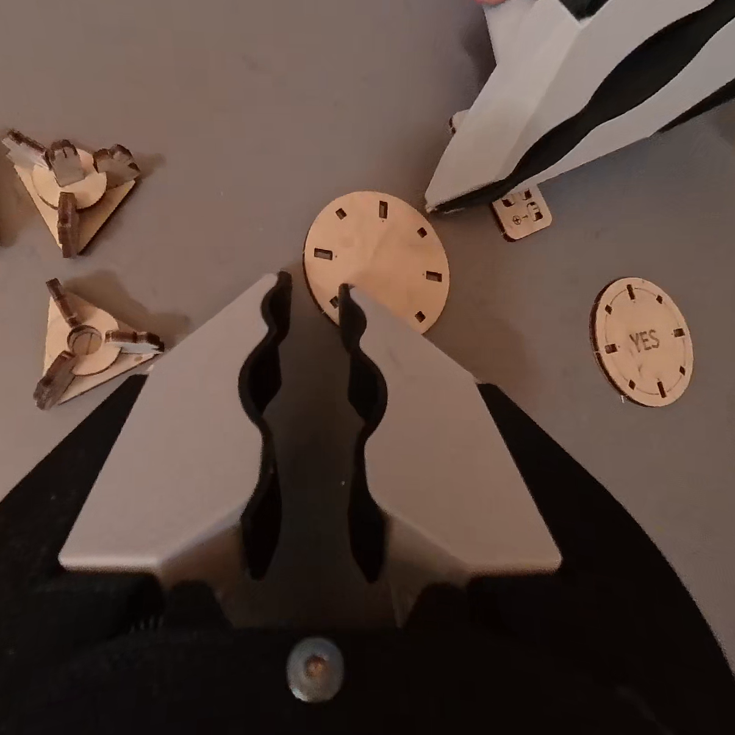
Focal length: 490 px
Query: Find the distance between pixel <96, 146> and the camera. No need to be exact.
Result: About 13 cm from the camera.
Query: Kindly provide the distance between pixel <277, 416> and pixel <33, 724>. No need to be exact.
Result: Just about 10 cm.
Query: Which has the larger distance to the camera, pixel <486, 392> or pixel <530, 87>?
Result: Probably pixel <530, 87>.
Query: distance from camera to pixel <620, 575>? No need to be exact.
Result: Maybe 7 cm.
